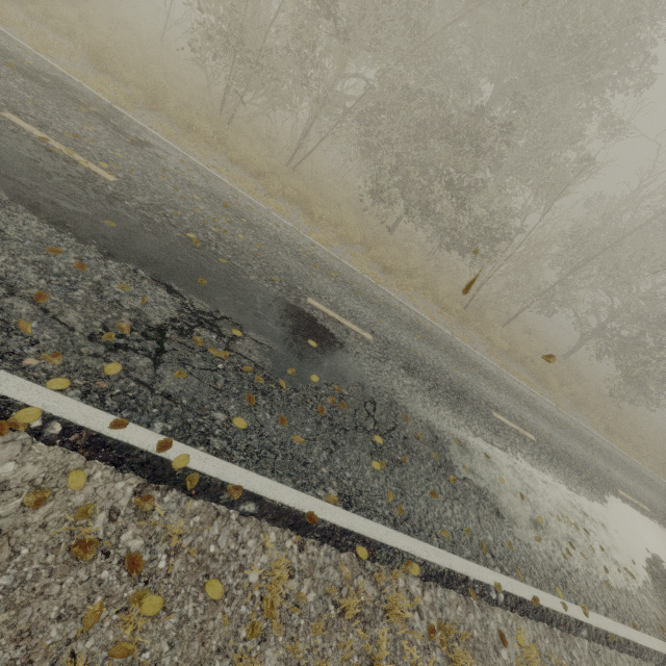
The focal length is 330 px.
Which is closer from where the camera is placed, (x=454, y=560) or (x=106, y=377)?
(x=106, y=377)

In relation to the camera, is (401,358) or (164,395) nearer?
(164,395)

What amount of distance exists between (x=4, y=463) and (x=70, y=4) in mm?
17291

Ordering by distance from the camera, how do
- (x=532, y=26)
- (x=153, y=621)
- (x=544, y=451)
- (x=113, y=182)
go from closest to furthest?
1. (x=153, y=621)
2. (x=113, y=182)
3. (x=544, y=451)
4. (x=532, y=26)

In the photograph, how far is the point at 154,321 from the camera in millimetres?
3641

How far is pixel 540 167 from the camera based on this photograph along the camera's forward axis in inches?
556

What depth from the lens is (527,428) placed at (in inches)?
324

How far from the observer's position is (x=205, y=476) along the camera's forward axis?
287 cm

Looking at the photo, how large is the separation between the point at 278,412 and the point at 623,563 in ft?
24.2

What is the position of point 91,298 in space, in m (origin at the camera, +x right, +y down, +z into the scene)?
(-2.45, -0.35, 3.37)

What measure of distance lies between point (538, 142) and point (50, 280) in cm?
1799

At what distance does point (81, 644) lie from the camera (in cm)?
192

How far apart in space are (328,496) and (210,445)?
130cm

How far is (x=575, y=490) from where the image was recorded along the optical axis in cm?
726

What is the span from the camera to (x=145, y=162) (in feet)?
20.2

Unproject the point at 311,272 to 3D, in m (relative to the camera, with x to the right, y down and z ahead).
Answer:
(-0.46, -1.31, 7.17)

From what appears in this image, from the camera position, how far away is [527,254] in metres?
14.1

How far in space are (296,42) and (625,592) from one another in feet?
59.5

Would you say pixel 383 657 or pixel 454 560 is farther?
pixel 454 560

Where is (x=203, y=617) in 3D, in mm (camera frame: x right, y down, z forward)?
(-900, 1978, 2314)

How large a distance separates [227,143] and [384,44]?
23.3ft

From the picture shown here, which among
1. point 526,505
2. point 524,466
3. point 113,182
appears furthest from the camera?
point 524,466

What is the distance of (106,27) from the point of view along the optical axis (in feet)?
41.5
